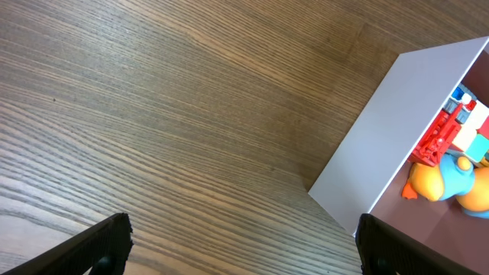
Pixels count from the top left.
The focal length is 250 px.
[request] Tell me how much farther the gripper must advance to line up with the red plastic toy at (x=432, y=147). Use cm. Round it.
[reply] Measured along the approach axis, the fingertips are short of the red plastic toy at (x=432, y=147) by 13 cm.
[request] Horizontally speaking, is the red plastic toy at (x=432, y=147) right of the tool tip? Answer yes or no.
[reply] yes
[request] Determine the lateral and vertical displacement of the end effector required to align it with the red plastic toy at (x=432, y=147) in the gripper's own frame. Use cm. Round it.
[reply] To line the gripper up with the red plastic toy at (x=432, y=147) in its own frame, it should move 17 cm to the right and 3 cm down.
